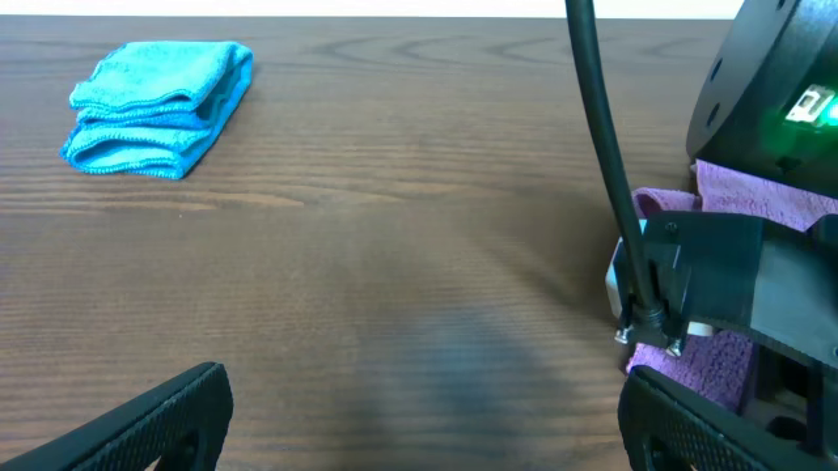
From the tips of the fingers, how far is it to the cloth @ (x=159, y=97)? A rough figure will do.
around 0.32 m

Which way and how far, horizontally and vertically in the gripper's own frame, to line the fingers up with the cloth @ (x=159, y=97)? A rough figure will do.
left by 0.19 m and up by 0.03 m

